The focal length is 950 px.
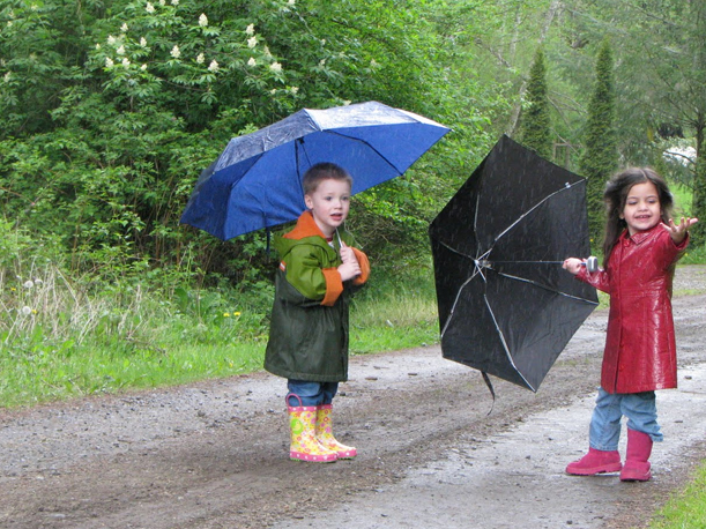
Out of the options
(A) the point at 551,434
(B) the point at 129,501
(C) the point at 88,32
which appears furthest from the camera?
(C) the point at 88,32

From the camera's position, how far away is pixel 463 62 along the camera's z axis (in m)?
16.6

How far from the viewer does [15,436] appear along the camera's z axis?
586cm

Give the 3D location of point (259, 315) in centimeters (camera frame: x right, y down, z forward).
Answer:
(-113, 62, 1147)

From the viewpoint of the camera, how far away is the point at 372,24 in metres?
12.9

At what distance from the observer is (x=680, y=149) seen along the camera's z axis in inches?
1482

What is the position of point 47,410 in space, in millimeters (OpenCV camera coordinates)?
(-2119, 1016, 6603)

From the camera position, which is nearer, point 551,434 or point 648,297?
point 648,297

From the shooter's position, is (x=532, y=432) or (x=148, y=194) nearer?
(x=532, y=432)

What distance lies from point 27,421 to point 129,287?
4120 mm

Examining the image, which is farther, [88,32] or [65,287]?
[88,32]

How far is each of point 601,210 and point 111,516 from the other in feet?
85.7

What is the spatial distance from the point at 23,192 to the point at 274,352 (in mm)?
7664

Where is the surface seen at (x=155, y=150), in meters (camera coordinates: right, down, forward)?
(-2.41, -1.39, 11.59)

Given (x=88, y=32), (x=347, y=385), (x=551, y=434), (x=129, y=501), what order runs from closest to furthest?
(x=129, y=501)
(x=551, y=434)
(x=347, y=385)
(x=88, y=32)

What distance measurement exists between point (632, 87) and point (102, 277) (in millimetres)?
25842

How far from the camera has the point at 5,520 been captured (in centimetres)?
421

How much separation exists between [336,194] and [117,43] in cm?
688

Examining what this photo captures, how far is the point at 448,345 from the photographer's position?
5197 mm

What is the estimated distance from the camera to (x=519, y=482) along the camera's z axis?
5.08m

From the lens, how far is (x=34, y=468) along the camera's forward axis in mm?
5141

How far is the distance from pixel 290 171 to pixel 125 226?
686 centimetres

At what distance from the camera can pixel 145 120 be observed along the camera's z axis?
38.6 ft
